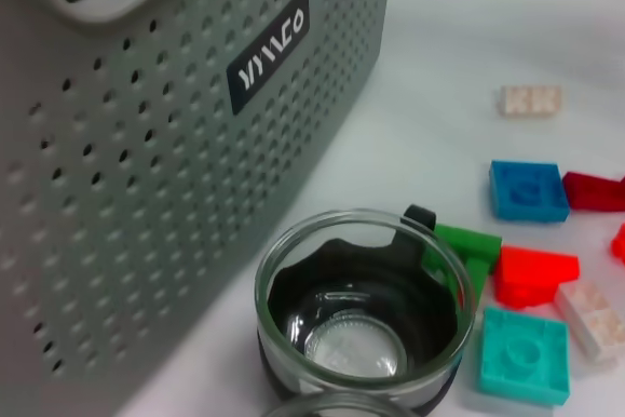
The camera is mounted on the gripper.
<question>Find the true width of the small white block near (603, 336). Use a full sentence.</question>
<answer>To fit around the small white block near (603, 336), the fingers should spread 18 mm.</answer>
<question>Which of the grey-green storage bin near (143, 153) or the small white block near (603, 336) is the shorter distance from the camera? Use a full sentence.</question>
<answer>Between the grey-green storage bin near (143, 153) and the small white block near (603, 336), the one that comes first in depth is the grey-green storage bin.</answer>
